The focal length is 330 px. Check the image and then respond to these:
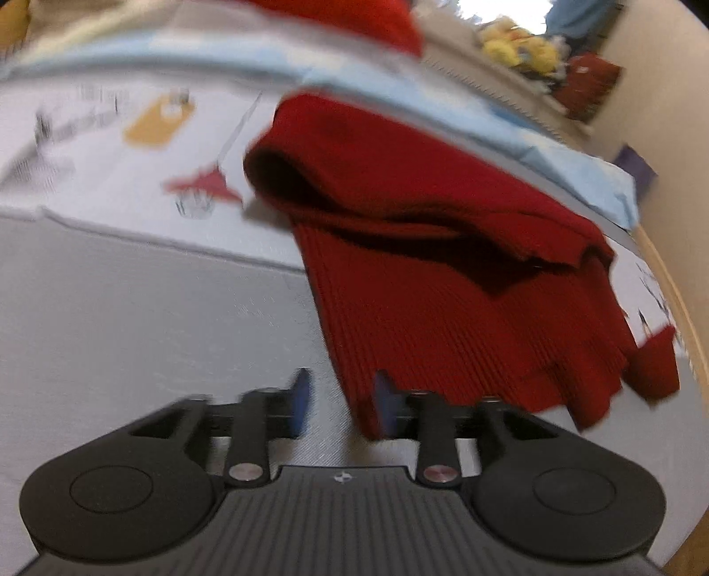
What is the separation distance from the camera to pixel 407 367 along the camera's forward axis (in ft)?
0.719

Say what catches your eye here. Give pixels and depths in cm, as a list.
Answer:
- grey bed cover [133, 310]: 19.1 cm
- crumpled dark red knit sweater [443, 284]: 27.5 cm

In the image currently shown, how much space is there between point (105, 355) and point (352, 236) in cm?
20.8

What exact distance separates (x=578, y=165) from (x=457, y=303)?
0.782 m

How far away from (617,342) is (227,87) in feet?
2.118

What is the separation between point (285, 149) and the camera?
0.716ft

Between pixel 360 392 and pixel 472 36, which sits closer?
pixel 360 392

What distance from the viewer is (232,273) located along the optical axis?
234 millimetres

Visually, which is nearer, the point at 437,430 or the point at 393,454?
the point at 437,430

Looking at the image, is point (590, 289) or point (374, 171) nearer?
point (374, 171)

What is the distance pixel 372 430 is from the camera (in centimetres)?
19.3

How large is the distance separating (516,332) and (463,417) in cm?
21.5

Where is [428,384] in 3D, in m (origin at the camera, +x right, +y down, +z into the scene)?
(0.055, 0.059, 0.212)

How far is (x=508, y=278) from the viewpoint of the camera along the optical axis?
0.963 feet

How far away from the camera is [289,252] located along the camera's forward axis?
0.860 ft

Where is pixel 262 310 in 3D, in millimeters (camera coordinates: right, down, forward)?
(-58, 10, 225)

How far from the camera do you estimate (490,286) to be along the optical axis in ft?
0.944

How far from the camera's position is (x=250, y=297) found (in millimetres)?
228
